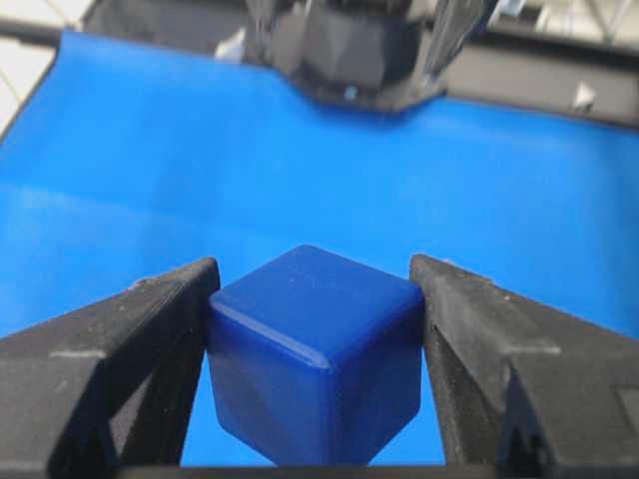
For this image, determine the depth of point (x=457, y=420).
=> 12.1 centimetres
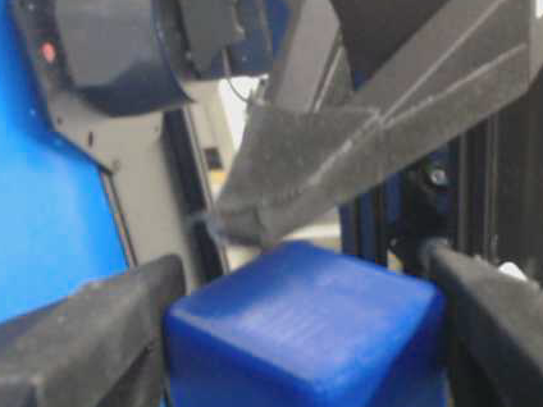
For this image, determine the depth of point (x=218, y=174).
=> 104.3 centimetres
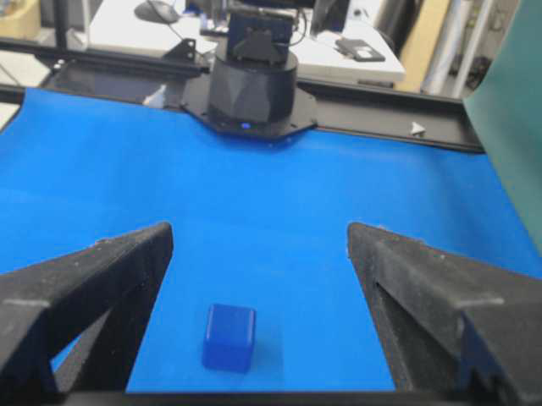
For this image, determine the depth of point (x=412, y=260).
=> 11.3 centimetres
